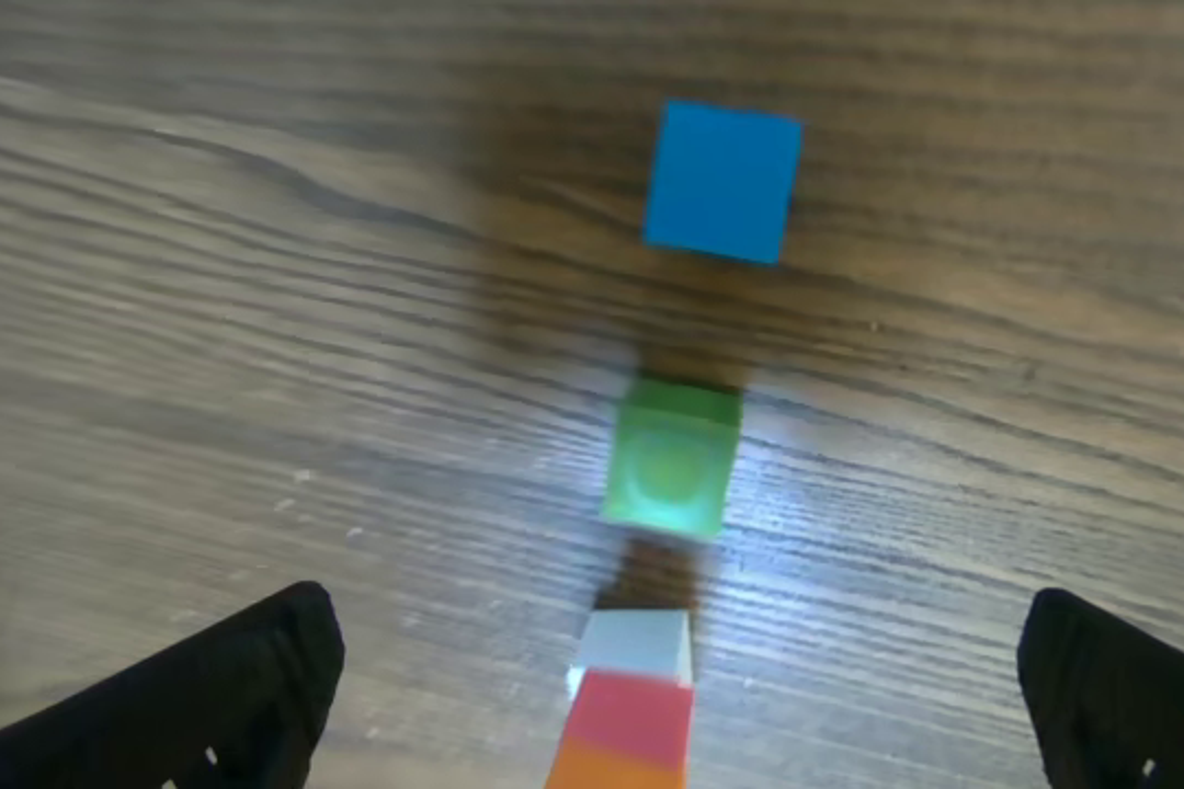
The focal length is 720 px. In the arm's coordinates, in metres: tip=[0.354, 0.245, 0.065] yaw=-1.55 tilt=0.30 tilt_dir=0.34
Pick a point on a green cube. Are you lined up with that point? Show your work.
Green cube: at (680, 419)
Going straight down, the gripper lands at: (703, 499)
Gap right in the image ≈ -0.005 m
Gap up in the image ≈ 0.017 m
Image right, in the arm's axes = (cos(yaw), sin(yaw)) = (cos(-1.55), sin(-1.55)) = (0.021, -1.000)
Image up, in the arm's axes = (-sin(yaw), cos(yaw)) = (1.000, 0.021)
Move = gap right × image right + gap up × image up = -0.005 × (0.021, -1.000) + 0.017 × (1.000, 0.021) = (0.017, 0.005) m
Goal = tip + move = (0.354, 0.245) + (0.017, 0.005) = (0.371, 0.250) m
Distance to move = √(0.017² + 0.005²) = 0.018 m
Lined up (within 0.02 m)? 0.018 < 0.02, so yes
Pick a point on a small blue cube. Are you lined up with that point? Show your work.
Small blue cube: at (729, 150)
Going straight down, the gripper lands at: (703, 499)
Gap right in the image ≈ 0.003 m
Gap up in the image ≈ 0.069 m
Image right, in the arm's axes = (cos(yaw), sin(yaw)) = (cos(-1.55), sin(-1.55)) = (0.021, -1.000)
Image up, in the arm's axes = (-sin(yaw), cos(yaw)) = (1.000, 0.021)
Move = gap right × image right + gap up × image up = 0.003 × (0.021, -1.000) + 0.069 × (1.000, 0.021) = (0.069, -0.002) m
Goal = tip + move = (0.354, 0.245) + (0.069, -0.002) = (0.423, 0.243) m
Distance to move = √(0.069² + (-0.002)²) = 0.069 m
Lined up (within 0.02 m)? 0.069 ≥ 0.02, so no
